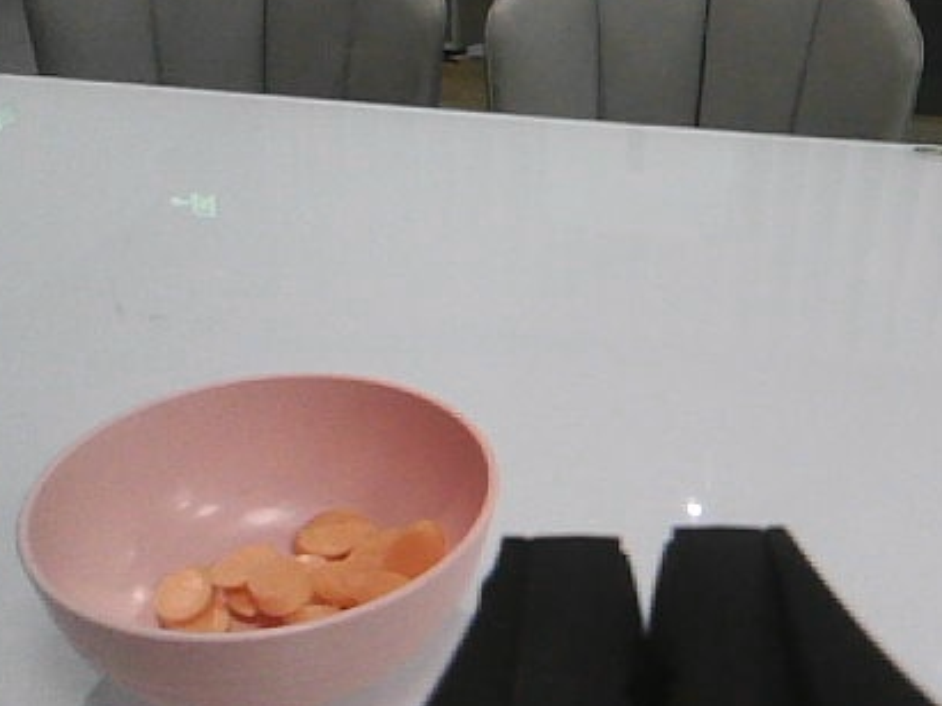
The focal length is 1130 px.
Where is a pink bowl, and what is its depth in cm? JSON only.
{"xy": [200, 473], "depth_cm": 37.6}
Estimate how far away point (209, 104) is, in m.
0.880
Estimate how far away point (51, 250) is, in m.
0.620
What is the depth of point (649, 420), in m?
0.496
